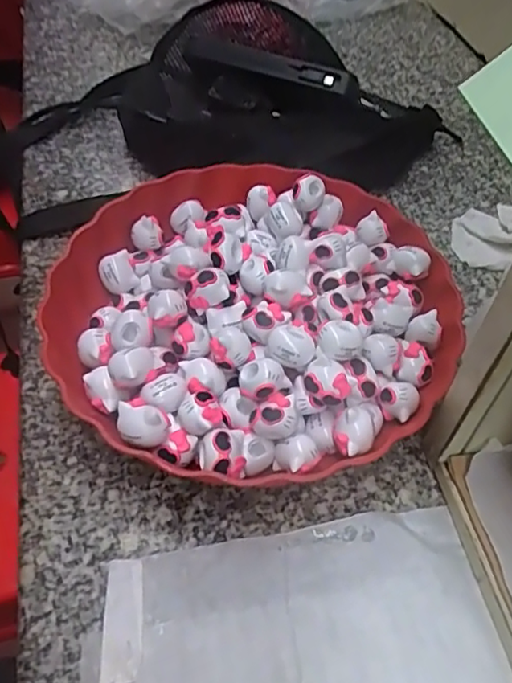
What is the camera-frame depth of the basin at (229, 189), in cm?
37.5
